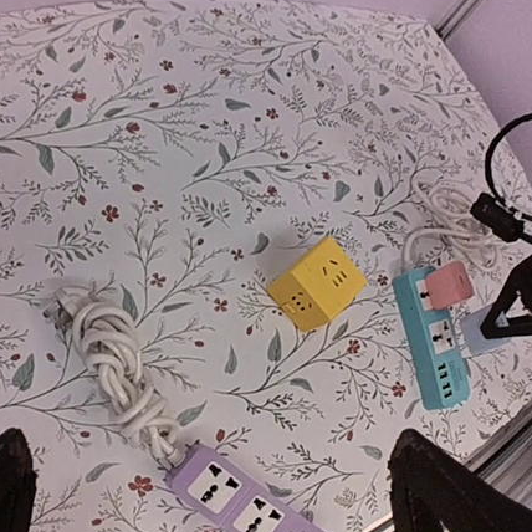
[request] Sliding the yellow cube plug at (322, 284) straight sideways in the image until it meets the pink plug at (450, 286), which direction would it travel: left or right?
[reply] Right
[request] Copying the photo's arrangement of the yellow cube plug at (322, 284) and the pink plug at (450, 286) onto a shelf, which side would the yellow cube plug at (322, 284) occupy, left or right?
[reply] Left
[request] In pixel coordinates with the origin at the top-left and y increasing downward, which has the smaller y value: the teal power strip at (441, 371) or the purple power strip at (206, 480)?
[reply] The teal power strip
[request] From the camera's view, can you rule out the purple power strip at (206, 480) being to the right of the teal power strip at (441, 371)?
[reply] Yes
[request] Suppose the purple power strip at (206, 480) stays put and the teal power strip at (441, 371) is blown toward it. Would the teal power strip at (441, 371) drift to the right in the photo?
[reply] No
